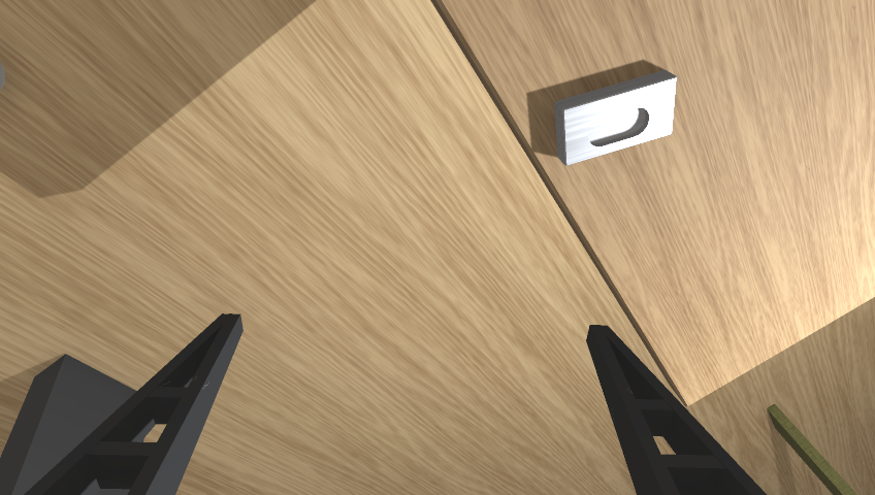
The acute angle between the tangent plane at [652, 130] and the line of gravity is 89°.
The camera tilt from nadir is 38°.
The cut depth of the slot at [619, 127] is 0.4cm.
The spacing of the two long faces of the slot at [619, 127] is 1.7cm.
